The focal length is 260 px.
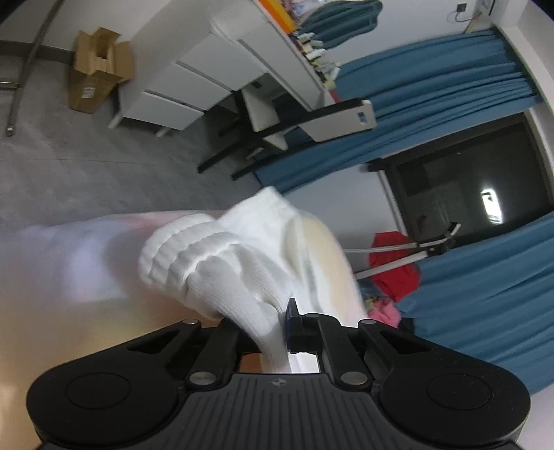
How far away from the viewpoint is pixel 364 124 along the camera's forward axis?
1.224 metres

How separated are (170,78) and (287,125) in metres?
0.591

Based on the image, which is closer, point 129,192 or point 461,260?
point 129,192

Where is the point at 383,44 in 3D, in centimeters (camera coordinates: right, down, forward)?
(75.8, -142.4, 134.2)

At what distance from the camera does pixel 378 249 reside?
1.302m

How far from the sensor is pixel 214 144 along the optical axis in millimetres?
1564

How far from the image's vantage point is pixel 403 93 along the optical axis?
1473 millimetres

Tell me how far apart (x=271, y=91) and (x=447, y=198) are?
5.018 feet

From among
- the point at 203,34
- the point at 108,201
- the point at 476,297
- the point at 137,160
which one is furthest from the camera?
the point at 476,297

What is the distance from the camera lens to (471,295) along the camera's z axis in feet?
4.799

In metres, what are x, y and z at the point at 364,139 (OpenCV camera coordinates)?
(0.595, -0.714, 1.629)

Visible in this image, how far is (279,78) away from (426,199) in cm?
136.4

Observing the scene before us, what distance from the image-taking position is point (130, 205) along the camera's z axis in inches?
35.95

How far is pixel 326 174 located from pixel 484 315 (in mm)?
1636

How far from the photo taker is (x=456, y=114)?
4.368 ft

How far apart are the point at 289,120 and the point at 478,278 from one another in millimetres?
1639

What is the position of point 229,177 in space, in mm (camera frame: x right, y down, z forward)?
(-321, -413, 1607)

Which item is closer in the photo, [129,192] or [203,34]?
[203,34]

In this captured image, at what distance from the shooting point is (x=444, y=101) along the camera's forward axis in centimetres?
134.0

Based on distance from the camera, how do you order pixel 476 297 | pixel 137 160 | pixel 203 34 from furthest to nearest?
1. pixel 476 297
2. pixel 137 160
3. pixel 203 34

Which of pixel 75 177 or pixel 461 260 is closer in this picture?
pixel 75 177

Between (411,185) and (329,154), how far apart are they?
66.2 cm

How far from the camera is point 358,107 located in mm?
1016
